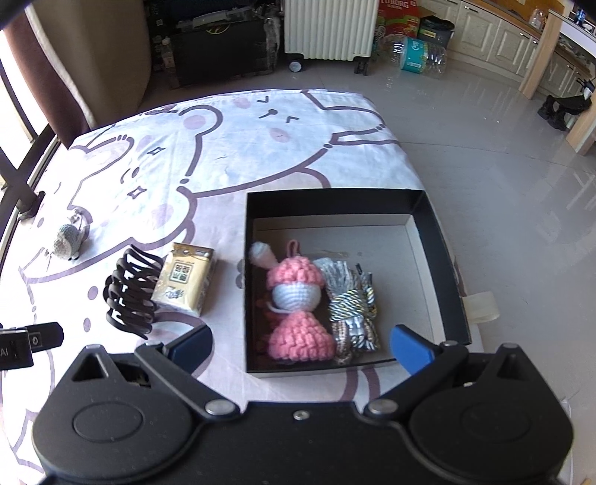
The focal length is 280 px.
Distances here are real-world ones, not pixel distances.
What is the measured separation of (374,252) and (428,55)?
3.945ft

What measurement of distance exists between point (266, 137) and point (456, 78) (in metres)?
1.32

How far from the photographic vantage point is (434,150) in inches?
28.13

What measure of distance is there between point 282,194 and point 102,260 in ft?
0.87

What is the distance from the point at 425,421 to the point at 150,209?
1.315 feet

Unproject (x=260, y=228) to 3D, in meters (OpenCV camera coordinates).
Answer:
(-0.050, -0.032, 0.322)

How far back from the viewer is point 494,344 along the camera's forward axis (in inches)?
16.95

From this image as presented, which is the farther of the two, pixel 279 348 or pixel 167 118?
pixel 167 118

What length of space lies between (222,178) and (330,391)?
12.32 inches

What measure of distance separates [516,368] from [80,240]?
0.47 m

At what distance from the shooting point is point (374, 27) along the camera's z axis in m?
0.77

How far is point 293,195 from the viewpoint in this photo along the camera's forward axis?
0.28 metres

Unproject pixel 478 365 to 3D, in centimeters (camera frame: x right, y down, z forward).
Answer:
(5.7, 3.6, 7.1)

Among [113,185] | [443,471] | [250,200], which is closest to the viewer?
[443,471]

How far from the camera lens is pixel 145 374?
7.0 cm

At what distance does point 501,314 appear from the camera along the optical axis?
464 millimetres

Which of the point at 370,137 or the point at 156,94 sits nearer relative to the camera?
the point at 370,137

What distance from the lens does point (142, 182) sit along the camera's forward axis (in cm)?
37.5

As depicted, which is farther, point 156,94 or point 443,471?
point 156,94

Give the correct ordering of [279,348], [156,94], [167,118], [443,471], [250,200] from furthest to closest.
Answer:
[156,94]
[167,118]
[250,200]
[279,348]
[443,471]

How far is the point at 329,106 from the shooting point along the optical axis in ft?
1.59

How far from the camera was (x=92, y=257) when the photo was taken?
308 mm

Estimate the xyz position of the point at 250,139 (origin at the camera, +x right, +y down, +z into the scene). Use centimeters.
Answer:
(-8.8, -19.5, 42.7)
